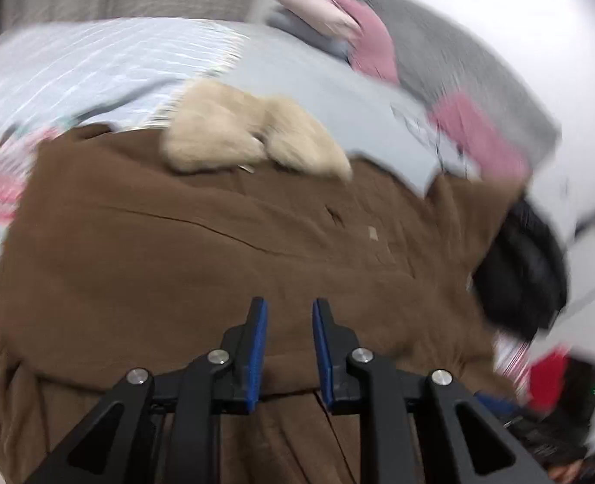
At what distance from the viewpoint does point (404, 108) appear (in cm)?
97.5

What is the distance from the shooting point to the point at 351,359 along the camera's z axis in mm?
77

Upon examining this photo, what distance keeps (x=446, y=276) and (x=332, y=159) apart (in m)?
0.253

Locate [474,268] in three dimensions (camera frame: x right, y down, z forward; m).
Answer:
(0.328, 0.050, 0.410)

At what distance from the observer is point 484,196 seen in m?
0.429

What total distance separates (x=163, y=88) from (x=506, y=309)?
0.715m

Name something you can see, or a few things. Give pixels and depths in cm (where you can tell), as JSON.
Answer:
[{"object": "coat", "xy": [213, 262], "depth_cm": 20.3}, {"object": "light blue sheet", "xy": [83, 62]}]

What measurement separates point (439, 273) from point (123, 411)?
16.55 inches

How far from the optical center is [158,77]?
1.156ft

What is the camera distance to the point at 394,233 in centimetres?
38.3

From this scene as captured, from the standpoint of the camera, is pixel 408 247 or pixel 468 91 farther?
pixel 468 91

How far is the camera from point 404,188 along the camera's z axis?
454 millimetres

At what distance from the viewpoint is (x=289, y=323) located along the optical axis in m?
0.209

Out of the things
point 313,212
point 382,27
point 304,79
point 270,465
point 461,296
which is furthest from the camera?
point 382,27

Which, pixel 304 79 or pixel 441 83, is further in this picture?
pixel 441 83

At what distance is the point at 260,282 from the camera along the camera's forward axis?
21.4 cm

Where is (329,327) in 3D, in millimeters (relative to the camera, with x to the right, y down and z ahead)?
(12, 33, 98)

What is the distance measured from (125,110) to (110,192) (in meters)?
0.206
